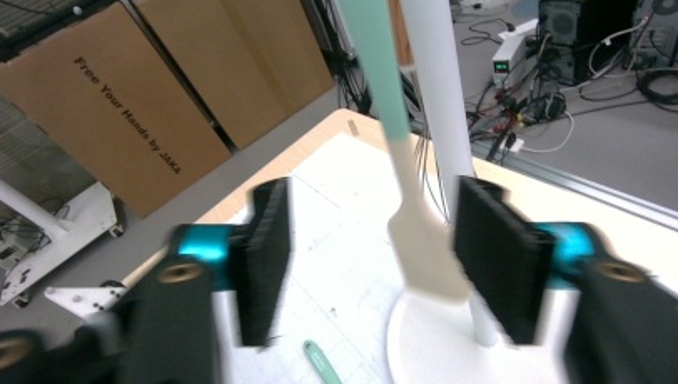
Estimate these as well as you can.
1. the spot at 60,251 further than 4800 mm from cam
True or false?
False.
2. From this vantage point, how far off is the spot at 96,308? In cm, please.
It's roughly 39.5 cm from the lens.
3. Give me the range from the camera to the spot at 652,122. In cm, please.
That's 125.1 cm.
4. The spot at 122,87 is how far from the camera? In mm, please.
About 1762 mm.
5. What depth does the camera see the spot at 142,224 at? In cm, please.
206.9 cm.
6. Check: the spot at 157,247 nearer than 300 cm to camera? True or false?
True.
